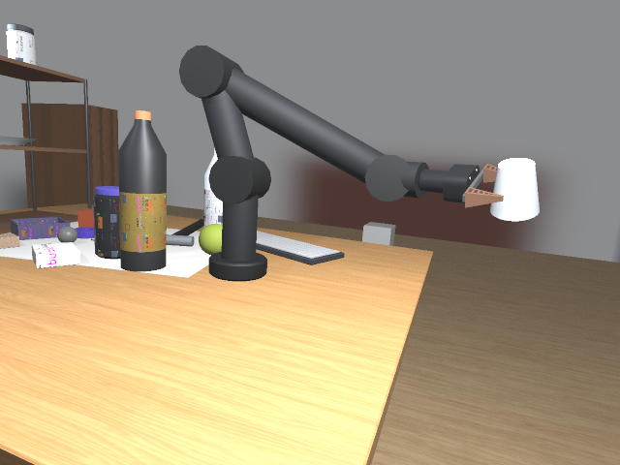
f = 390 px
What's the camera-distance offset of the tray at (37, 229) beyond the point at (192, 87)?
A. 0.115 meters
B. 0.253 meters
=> B. 0.253 meters
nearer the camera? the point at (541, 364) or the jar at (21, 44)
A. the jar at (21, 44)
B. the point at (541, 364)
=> A. the jar at (21, 44)
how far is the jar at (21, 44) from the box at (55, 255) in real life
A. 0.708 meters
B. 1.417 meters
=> A. 0.708 meters
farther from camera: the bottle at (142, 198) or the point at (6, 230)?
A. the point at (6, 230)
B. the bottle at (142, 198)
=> A. the point at (6, 230)
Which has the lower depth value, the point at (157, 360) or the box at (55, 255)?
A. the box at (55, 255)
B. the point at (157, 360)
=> B. the point at (157, 360)
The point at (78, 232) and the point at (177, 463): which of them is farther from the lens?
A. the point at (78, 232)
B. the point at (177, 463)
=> A. the point at (78, 232)
